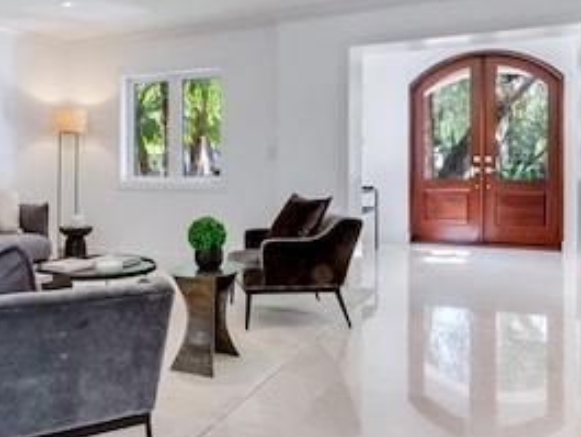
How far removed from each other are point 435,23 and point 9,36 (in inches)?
170

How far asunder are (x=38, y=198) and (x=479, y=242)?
5635 millimetres

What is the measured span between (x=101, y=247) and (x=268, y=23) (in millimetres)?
3108

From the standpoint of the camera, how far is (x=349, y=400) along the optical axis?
3.02m

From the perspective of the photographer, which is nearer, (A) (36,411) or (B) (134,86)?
(A) (36,411)

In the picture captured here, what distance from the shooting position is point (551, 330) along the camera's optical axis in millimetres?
4378

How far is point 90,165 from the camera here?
6826mm

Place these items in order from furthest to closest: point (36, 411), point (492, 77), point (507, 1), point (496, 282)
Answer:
1. point (492, 77)
2. point (496, 282)
3. point (507, 1)
4. point (36, 411)

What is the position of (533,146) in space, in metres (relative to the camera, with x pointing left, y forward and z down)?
(-3.04, 8.21, -0.97)

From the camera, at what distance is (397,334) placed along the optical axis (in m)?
4.14

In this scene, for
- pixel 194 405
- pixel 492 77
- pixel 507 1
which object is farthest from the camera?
pixel 492 77

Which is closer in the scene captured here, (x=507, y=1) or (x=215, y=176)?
(x=507, y=1)

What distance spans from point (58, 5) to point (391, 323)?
3.94 meters

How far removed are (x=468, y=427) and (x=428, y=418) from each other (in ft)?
0.52

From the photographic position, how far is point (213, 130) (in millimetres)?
6485

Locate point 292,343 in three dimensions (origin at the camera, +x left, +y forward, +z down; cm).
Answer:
(2, 385, 74)

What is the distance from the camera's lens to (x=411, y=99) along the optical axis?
857 centimetres

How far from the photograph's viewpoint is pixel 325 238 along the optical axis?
405cm

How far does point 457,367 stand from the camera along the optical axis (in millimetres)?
3538

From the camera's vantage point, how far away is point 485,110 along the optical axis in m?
8.25

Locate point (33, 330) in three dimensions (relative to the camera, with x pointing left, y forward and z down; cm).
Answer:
(76, 176, 33)

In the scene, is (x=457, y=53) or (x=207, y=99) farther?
(x=457, y=53)

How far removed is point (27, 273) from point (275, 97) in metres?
4.25
